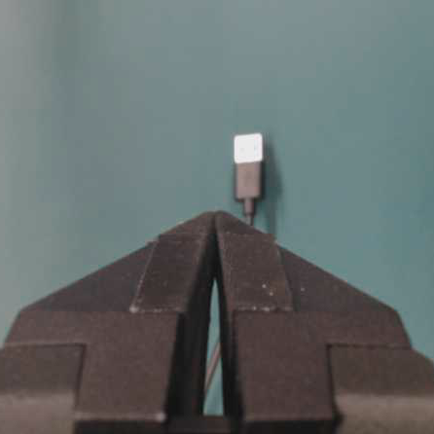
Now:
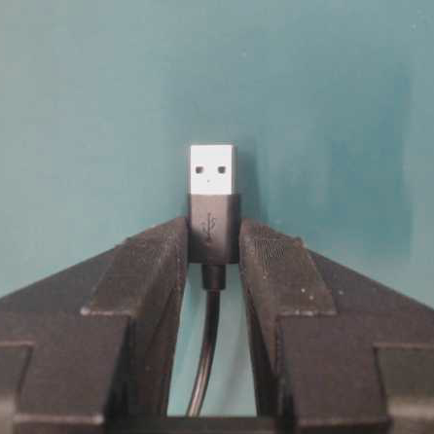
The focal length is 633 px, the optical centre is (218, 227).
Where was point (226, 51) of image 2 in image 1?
[245, 94]
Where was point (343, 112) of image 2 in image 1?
[312, 124]
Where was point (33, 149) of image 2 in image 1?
[136, 149]
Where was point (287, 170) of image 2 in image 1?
[282, 157]
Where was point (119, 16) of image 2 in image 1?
[186, 78]
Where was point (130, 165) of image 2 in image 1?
[191, 157]
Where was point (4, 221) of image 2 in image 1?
[116, 191]
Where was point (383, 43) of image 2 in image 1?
[331, 87]
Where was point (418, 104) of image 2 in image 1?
[355, 118]
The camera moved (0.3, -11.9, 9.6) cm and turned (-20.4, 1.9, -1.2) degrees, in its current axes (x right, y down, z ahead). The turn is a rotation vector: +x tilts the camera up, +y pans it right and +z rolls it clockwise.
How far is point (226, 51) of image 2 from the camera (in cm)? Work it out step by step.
Same point in image 1: (245, 94)
Lens distortion: small
With the camera's turn undone = (245, 94) rotated by (20.4, -1.9, 1.2) degrees = (232, -172)
Disparity in y = -172 - 51 = -223 px
Pixels from centre = -172 - 227 = -399 px
Depth = (focal length * move down - pixels from centre * move ahead) / disparity = (633 * (-11.9) - (-399) * 9.6) / (-223) = (-7532.7 - (-3830.4)) / (-223) = -3702.3 / (-223) = 16.6 cm
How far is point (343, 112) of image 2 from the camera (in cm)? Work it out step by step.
Same point in image 1: (312, 124)
Lens distortion: small
With the camera's turn undone = (312, 124) rotated by (20.4, -1.9, 1.2) degrees = (307, -130)
Disparity in y = -130 - 112 = -242 px
Pixels from centre = -130 - 227 = -357 px
Depth = (focal length * move down - pixels from centre * move ahead) / disparity = (633 * (-11.9) - (-357) * 9.6) / (-242) = (-7532.7 - (-3427.2)) / (-242) = -4105.5 / (-242) = 17.0 cm
